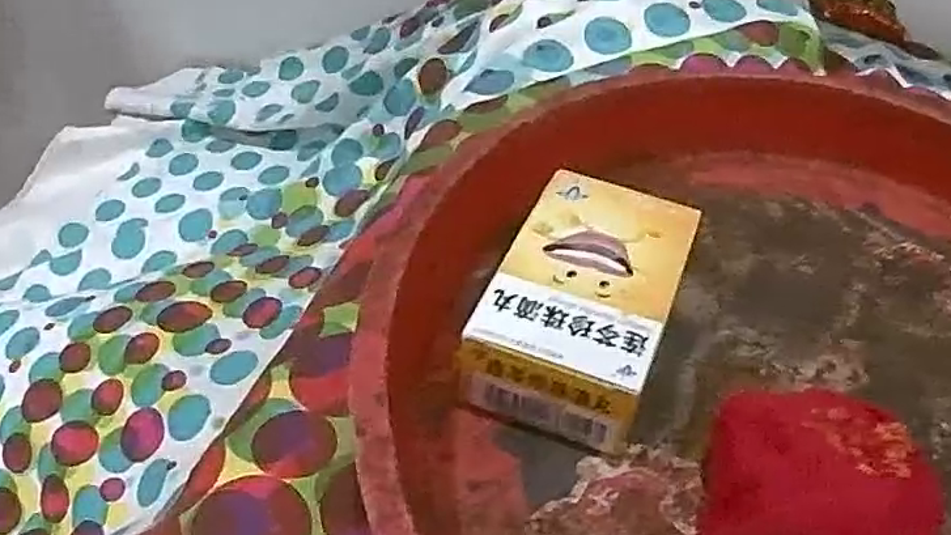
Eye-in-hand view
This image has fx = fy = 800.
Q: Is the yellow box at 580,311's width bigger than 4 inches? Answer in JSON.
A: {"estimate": false}
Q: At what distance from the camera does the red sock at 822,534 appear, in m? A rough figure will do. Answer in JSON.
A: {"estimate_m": 0.15}
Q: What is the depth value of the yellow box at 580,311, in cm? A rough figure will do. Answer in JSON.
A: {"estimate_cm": 22}
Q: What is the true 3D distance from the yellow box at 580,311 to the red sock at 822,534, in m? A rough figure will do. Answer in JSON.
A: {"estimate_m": 0.09}
